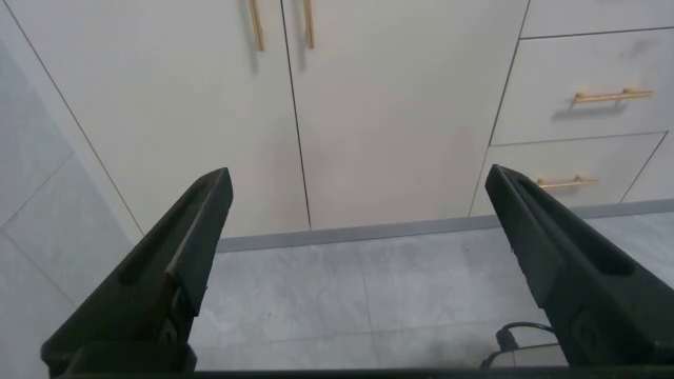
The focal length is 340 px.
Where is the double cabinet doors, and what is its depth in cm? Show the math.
Position in the image: (401, 95)
Opposite edges: (76, 118), (494, 118)
Span in the image = 494 - 76 = 418 px
Physical span ≈ 81.1 cm
Depth = focal length * physical span / span in the image = 340 * 81.1 / 418 = 66.0 cm
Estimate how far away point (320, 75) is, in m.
0.616
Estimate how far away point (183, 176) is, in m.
0.723
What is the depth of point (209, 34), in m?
0.552
